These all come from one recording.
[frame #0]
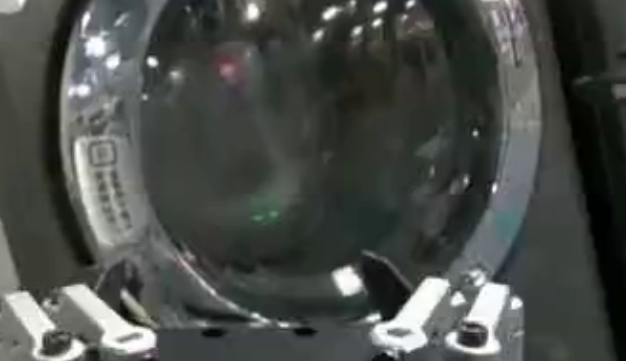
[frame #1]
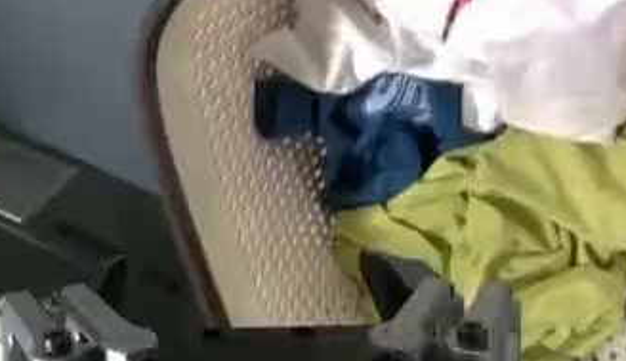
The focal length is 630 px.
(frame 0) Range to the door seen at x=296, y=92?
717 millimetres
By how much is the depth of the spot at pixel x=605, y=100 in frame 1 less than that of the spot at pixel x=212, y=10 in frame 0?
261 millimetres
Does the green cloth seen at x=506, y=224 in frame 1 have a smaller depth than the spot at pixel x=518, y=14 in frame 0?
yes
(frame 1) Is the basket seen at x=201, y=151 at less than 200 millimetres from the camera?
no
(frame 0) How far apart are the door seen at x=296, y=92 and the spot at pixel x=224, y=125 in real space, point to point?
92 millimetres
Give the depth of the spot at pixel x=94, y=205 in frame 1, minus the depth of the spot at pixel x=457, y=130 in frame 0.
-140 millimetres
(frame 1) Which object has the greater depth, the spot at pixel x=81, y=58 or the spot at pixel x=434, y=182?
the spot at pixel x=81, y=58
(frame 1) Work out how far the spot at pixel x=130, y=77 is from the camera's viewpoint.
606 millimetres
